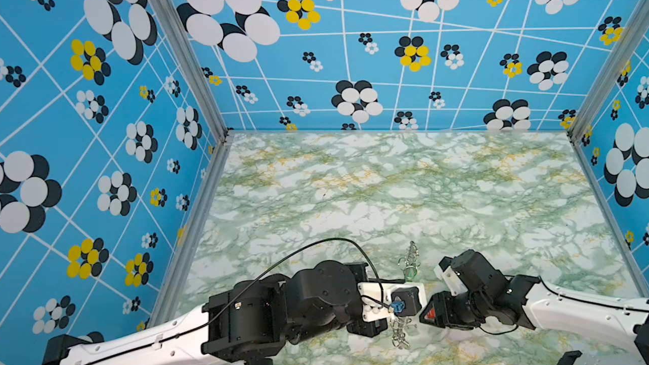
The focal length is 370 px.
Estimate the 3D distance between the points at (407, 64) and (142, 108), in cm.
69.4
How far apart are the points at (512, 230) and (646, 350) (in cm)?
56.1
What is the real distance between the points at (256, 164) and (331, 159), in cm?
23.1
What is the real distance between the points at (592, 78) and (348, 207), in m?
0.81
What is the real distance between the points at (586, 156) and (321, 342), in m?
0.99
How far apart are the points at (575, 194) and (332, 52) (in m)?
0.80
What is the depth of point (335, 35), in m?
1.00
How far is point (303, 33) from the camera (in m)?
0.99
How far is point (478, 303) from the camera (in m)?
0.71
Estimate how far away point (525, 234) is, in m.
0.99
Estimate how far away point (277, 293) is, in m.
0.47
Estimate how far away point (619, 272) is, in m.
0.92
